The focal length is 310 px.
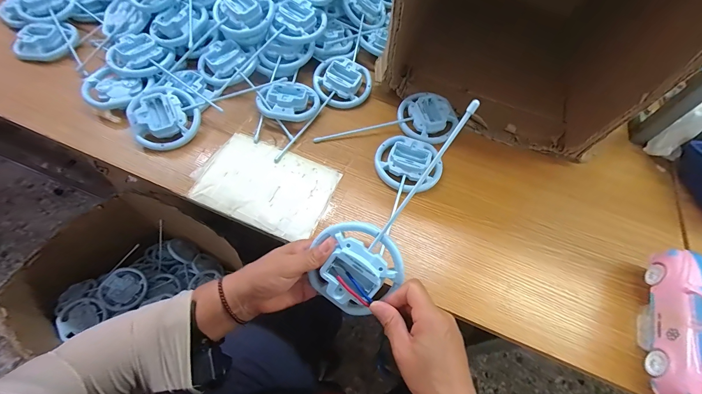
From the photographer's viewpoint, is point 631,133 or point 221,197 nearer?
point 221,197

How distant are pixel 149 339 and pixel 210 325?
0.213ft

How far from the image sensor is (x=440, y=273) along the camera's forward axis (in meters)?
0.411

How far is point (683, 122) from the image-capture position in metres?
0.507

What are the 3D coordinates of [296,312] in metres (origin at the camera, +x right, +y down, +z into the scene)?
(-0.092, 0.195, 0.521)

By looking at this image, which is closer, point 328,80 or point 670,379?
point 670,379

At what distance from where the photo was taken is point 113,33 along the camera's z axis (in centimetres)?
59.4

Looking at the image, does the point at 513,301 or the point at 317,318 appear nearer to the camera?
the point at 513,301

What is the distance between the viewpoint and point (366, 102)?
58.3cm

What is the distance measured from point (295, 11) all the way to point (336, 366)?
1010mm

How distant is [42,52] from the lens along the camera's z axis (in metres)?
0.621

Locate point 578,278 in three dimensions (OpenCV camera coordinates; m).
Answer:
(0.304, 0.109, 0.412)

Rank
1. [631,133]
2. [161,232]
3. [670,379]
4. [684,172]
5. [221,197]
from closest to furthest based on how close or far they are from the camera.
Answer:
[670,379]
[221,197]
[684,172]
[631,133]
[161,232]

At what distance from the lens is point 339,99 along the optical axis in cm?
56.9

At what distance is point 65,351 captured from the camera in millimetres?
309

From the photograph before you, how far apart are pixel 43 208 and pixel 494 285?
175.6 centimetres

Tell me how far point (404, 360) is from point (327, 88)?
1.493ft

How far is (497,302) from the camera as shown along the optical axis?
0.392 meters

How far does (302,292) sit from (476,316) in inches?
8.55

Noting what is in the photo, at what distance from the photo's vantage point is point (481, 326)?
380 mm

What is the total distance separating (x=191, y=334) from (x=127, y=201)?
71.3 centimetres

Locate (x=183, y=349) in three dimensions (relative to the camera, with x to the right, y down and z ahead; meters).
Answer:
(-0.170, 0.155, 0.313)

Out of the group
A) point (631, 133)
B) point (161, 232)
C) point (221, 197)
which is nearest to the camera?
point (221, 197)
